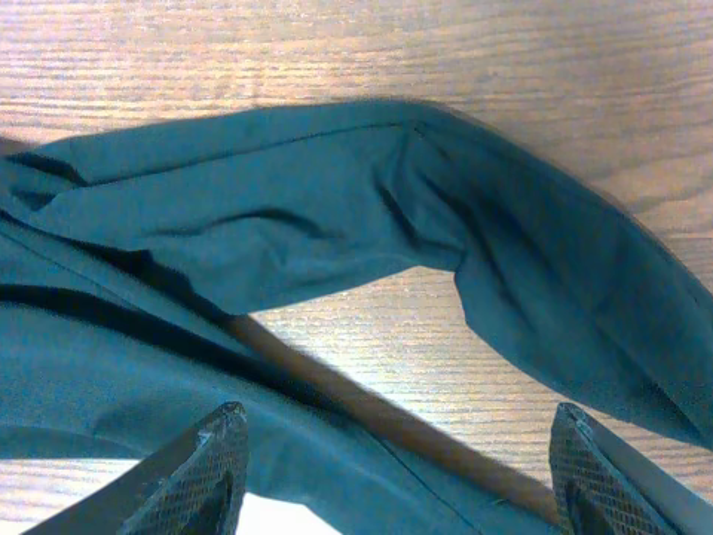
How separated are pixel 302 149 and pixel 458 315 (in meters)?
0.135

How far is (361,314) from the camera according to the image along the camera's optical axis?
10.95 inches

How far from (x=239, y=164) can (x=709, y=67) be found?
289mm

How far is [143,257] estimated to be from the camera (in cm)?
29.6

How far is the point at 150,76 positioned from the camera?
314mm

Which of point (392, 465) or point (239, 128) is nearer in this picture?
point (392, 465)

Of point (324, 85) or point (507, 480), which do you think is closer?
point (507, 480)

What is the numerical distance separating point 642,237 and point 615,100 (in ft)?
0.280

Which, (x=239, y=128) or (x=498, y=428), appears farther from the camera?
(x=239, y=128)

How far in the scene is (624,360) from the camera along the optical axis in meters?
0.249

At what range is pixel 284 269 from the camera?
0.936ft

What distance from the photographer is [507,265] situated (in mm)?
264

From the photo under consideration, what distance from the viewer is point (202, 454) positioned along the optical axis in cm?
7.6

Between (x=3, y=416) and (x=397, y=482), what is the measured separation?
0.217 metres

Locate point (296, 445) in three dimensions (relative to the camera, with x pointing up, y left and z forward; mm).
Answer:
(-94, 31, 259)

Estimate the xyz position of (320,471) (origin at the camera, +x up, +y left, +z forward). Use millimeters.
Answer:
(-108, 19, 257)

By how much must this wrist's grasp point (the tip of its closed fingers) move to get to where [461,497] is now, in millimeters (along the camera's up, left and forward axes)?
(-84, -46, 150)

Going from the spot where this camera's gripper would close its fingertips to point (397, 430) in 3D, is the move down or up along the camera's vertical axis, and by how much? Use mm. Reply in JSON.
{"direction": "down", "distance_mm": 56}

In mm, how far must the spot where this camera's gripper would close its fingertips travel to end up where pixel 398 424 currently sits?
181

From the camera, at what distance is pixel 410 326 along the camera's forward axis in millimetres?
274

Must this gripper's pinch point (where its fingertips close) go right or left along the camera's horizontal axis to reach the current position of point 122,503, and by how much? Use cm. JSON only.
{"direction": "left", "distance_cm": 3.6}

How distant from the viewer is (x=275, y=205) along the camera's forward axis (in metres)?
0.289

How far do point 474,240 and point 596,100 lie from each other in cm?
11.5

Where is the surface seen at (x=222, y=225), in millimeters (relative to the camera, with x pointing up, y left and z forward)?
(25, 79, 293)
